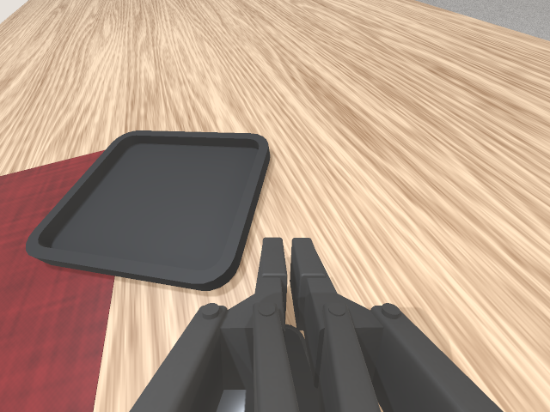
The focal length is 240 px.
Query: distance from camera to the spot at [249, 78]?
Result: 282 millimeters.
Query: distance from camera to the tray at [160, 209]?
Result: 170 millimeters.
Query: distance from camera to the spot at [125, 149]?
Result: 217 millimeters.
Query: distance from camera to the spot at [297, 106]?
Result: 235 millimeters.
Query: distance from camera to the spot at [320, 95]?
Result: 242 millimeters.
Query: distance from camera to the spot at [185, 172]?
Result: 191 millimeters.
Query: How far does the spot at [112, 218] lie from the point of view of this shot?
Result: 170 millimeters.
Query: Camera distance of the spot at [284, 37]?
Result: 347 millimeters.
